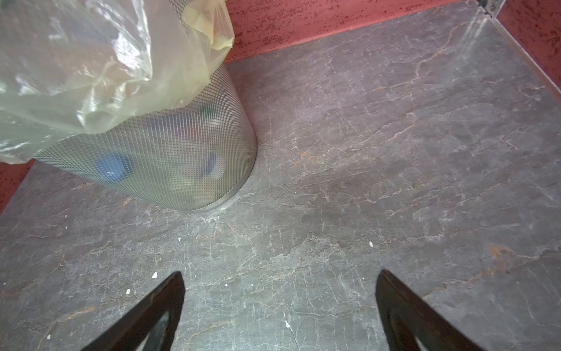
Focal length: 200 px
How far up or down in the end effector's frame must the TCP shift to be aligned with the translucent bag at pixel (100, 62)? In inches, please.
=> up: 3.5
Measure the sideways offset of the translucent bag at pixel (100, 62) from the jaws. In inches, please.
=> left: 3.9
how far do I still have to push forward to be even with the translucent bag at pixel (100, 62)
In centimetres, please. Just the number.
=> 6.7
